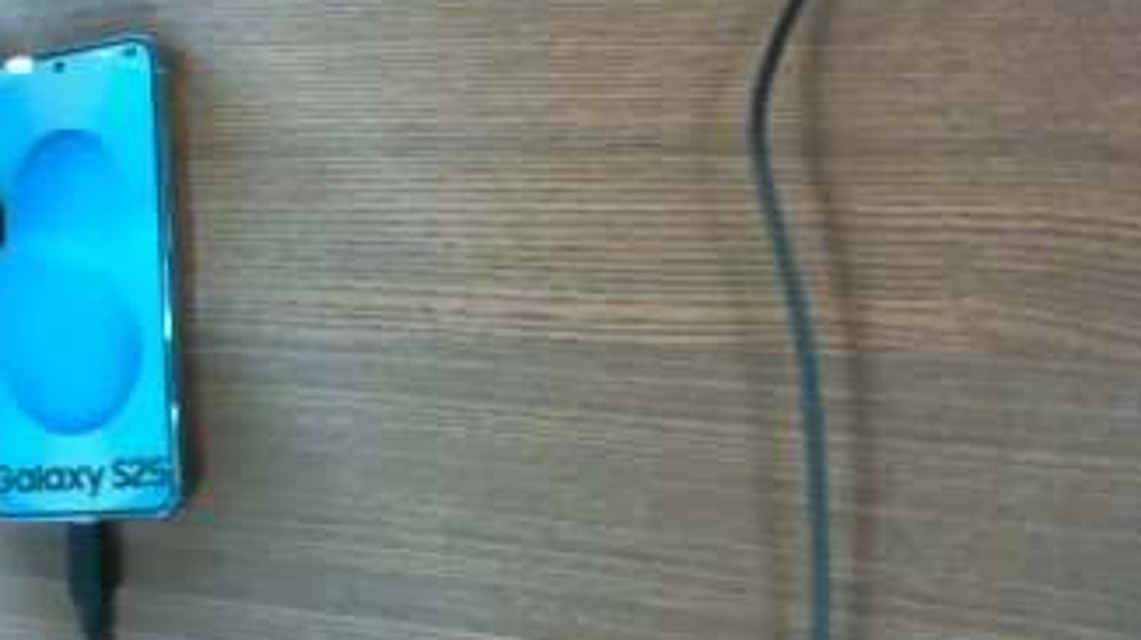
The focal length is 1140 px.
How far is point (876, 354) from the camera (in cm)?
29.2
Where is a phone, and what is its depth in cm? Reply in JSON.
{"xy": [68, 113], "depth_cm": 35.4}
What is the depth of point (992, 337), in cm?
28.5
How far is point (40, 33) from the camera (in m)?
0.37
